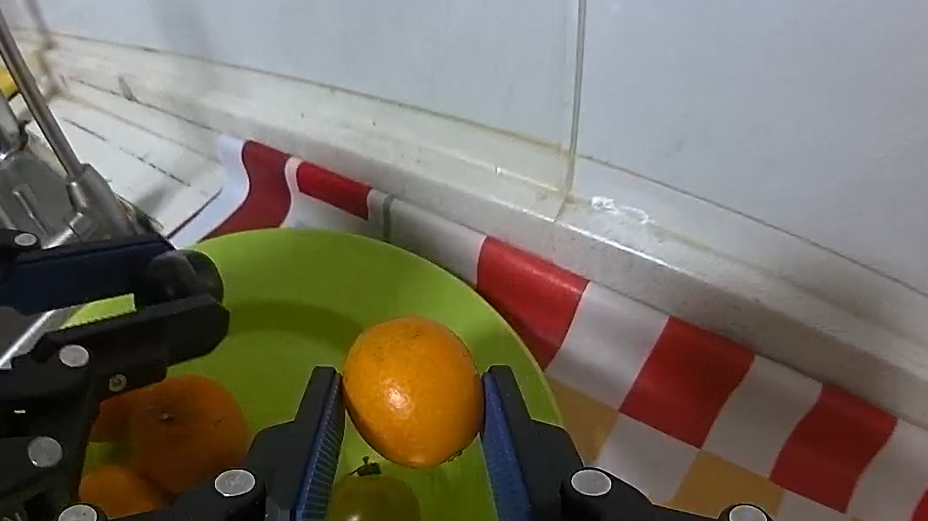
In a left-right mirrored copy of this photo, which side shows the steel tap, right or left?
Right.
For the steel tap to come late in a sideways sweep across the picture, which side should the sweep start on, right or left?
Right.
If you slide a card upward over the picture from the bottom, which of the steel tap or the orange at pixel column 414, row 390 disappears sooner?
The orange.
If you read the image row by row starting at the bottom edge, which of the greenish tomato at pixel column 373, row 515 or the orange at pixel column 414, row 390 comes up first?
The greenish tomato.
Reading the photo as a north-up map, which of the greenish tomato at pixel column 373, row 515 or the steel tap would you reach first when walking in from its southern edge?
The greenish tomato.
